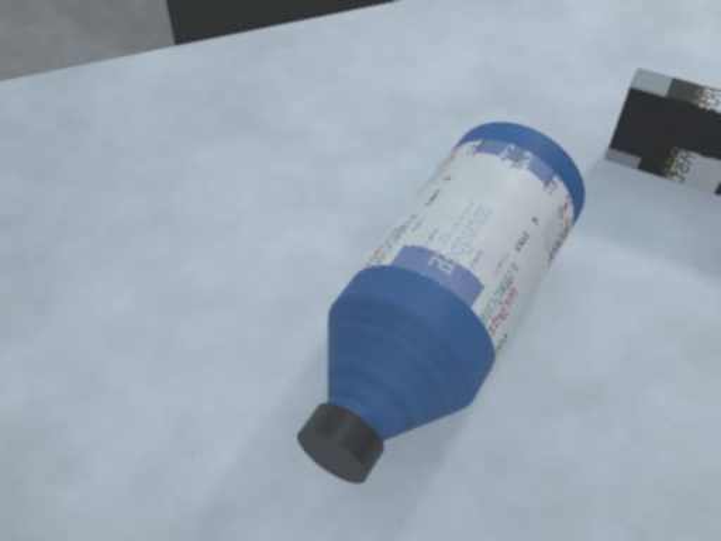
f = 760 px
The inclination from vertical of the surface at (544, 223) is 40°.
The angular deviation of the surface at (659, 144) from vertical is 0°.
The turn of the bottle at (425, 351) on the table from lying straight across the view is 59°.
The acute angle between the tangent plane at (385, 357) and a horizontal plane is 33°.
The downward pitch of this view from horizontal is 51°.
